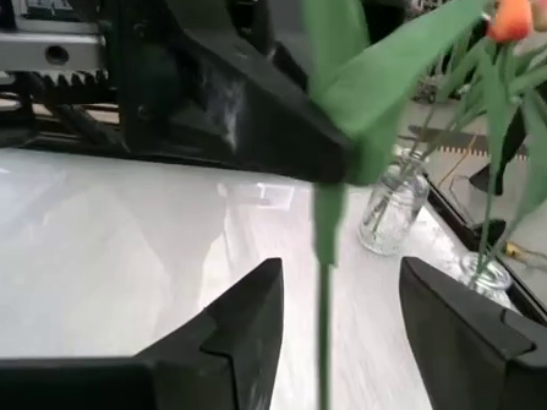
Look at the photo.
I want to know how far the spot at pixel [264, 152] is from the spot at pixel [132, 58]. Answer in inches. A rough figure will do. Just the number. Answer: 2
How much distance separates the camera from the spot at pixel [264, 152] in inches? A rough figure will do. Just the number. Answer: 4
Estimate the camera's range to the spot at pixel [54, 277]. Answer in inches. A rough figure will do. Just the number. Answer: 15
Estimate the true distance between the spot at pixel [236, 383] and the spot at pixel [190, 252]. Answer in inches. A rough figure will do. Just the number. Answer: 15
